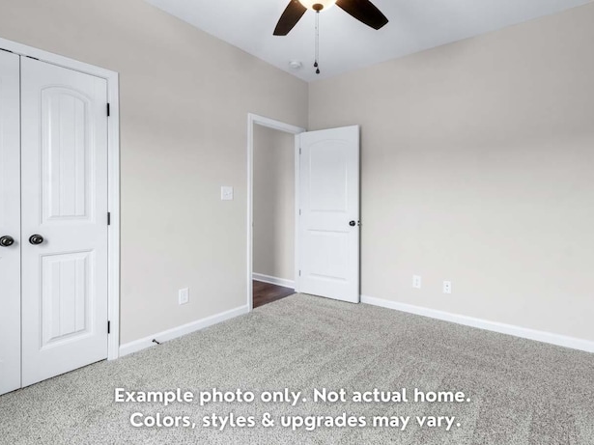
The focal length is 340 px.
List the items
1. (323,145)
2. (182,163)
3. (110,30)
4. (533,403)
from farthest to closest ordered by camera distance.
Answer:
(323,145) > (182,163) > (110,30) > (533,403)

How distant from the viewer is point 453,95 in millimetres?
3253

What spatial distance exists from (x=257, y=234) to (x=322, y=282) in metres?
1.37

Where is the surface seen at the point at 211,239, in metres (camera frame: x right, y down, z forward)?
(-0.81, 0.16, 3.15)

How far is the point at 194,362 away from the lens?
7.92 ft

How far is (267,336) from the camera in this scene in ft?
9.52

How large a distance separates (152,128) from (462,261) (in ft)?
9.90

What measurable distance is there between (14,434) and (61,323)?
711 mm

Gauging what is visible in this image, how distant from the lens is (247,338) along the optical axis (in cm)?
285

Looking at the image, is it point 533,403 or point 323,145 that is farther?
point 323,145

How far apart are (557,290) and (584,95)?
1573 millimetres

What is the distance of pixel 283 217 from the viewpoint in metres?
4.66

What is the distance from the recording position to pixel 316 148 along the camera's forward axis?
13.5 ft

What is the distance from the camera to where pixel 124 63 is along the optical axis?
97.7 inches

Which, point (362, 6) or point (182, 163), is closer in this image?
point (362, 6)

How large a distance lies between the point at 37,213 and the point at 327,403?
2114 mm

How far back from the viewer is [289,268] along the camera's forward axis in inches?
183

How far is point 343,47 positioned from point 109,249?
111 inches

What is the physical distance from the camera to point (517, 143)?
293cm

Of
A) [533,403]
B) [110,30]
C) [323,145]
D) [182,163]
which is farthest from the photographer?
[323,145]

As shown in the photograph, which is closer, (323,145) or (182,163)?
(182,163)

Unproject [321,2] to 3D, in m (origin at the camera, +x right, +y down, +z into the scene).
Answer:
(0.15, -1.33, 2.03)

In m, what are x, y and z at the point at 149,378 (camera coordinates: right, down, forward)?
(-0.97, 1.02, 2.19)
